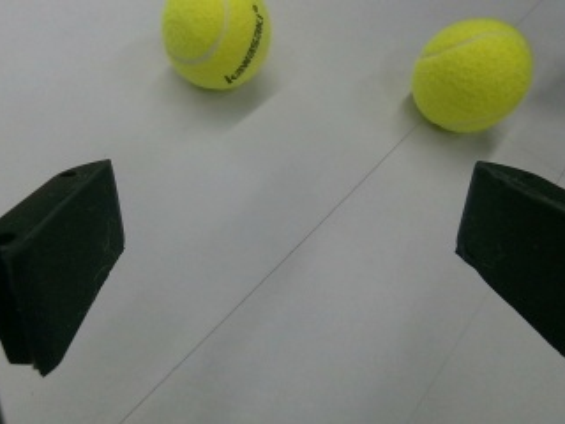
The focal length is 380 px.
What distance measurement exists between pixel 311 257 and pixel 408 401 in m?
0.082

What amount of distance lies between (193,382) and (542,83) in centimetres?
33.1

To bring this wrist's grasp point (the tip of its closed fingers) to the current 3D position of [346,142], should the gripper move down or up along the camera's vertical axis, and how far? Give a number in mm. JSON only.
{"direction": "up", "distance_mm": 40}

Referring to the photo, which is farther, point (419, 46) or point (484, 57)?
point (419, 46)

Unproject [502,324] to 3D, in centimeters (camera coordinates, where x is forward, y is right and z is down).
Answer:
(20.5, 11.5, 5.9)

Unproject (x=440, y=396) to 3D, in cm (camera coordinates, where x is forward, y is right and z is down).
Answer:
(18.2, 7.4, 8.7)

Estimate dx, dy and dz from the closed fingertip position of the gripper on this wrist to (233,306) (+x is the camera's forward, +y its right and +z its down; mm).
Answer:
(80, -24, 51)

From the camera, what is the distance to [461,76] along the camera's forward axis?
219 mm

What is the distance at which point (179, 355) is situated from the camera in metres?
0.173

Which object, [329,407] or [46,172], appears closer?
[329,407]

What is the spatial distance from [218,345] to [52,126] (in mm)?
163

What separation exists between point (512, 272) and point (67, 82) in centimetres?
26.3

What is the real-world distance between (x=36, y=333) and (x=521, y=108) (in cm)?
32.9

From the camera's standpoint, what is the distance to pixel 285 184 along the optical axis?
22.6cm

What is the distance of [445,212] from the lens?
0.767 feet

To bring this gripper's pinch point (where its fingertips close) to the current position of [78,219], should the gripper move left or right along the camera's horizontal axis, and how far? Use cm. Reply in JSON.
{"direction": "left", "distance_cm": 4.2}

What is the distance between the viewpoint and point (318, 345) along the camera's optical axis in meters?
0.185

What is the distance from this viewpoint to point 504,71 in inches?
8.46

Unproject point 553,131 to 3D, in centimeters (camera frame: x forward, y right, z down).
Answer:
(28.2, 19.5, -5.8)

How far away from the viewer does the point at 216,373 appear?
172 mm

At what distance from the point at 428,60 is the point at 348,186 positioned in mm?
90

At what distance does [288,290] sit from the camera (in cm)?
19.6

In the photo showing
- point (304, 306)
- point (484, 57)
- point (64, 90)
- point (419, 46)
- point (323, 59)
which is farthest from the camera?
point (419, 46)

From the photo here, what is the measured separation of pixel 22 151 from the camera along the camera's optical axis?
211 millimetres

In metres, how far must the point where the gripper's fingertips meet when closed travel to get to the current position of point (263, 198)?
0.112

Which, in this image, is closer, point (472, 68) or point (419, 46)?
point (472, 68)

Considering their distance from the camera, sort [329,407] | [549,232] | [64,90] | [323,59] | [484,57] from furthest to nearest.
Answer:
1. [323,59]
2. [64,90]
3. [484,57]
4. [329,407]
5. [549,232]
